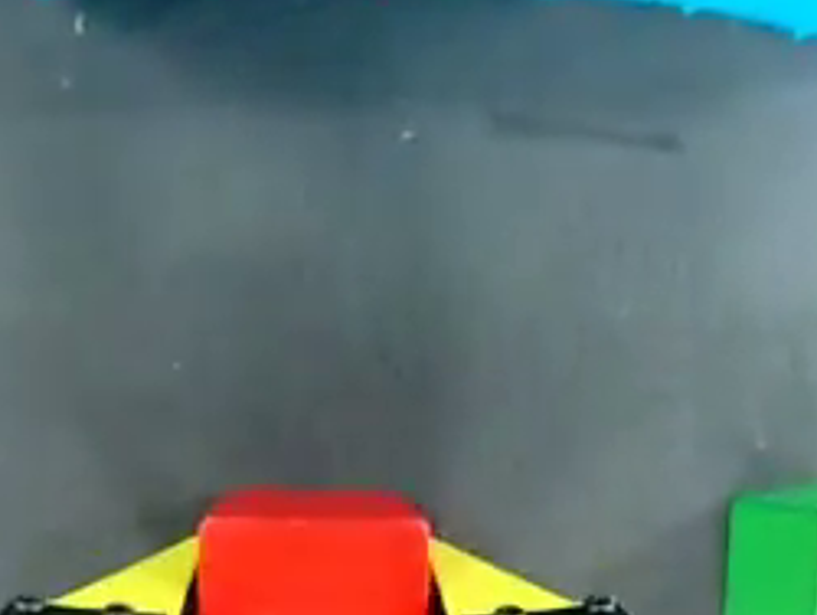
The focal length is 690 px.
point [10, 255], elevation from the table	0cm
